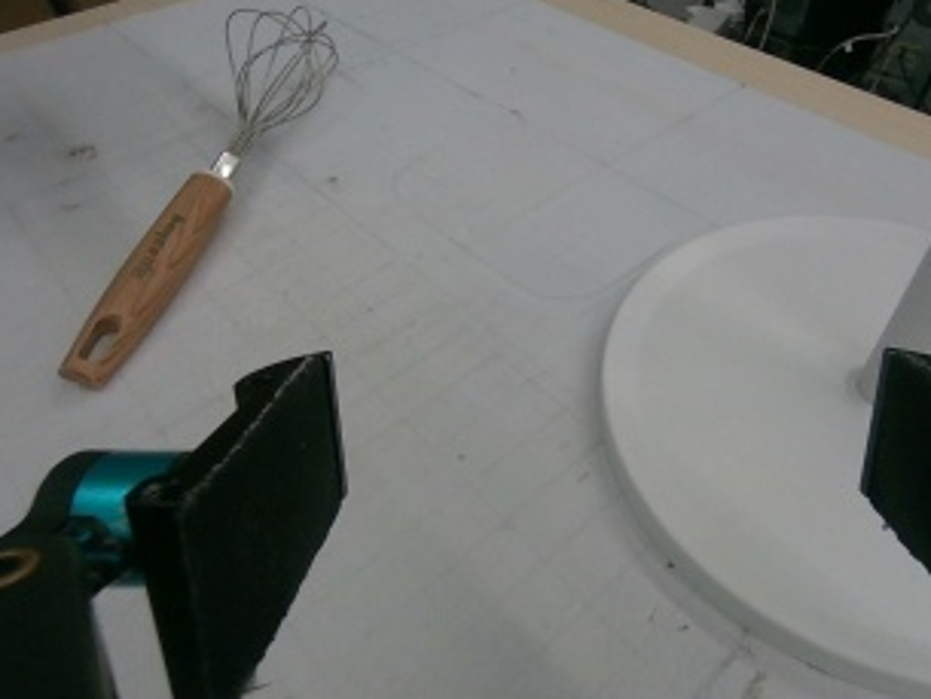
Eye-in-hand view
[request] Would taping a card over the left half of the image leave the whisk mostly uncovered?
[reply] no
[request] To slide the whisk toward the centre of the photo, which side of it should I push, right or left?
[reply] left
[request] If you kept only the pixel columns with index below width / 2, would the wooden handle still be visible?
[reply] yes
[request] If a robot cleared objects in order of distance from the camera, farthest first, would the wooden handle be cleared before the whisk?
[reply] no
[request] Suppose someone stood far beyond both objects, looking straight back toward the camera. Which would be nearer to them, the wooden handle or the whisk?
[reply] the whisk
